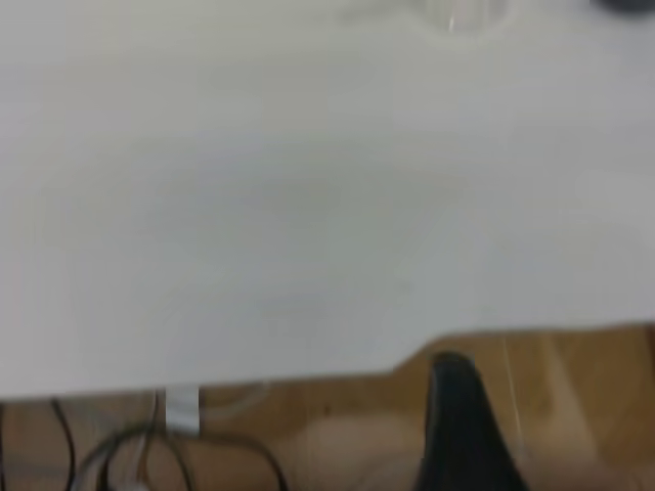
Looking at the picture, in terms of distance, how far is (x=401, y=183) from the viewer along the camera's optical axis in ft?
1.596

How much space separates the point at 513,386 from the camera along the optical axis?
3.996 feet

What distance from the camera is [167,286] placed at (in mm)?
456

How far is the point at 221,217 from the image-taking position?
1.549 feet

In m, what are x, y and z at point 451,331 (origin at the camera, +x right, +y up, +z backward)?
(0.085, -0.058, -0.457)

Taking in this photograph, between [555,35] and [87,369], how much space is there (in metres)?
0.450

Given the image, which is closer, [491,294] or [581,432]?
[491,294]

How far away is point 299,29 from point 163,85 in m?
0.119

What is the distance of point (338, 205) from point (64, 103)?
22.5 centimetres

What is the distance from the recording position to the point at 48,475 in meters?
1.104

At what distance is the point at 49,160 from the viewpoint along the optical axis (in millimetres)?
476

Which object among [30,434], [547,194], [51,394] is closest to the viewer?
[51,394]

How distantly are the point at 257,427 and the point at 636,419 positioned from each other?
2.353ft

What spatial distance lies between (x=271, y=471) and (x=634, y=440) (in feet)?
2.238

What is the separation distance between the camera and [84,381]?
43.6 centimetres

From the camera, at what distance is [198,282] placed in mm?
458

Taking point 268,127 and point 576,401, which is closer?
point 268,127

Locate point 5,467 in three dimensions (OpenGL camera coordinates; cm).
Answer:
(-57.4, -37.7, -110.5)

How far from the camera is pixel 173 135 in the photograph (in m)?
0.487

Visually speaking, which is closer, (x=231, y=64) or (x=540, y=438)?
(x=231, y=64)

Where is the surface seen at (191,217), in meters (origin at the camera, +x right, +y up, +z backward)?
(-0.107, 0.027, -0.471)

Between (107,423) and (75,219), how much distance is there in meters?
0.770

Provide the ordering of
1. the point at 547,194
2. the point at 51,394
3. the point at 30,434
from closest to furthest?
the point at 51,394 < the point at 547,194 < the point at 30,434
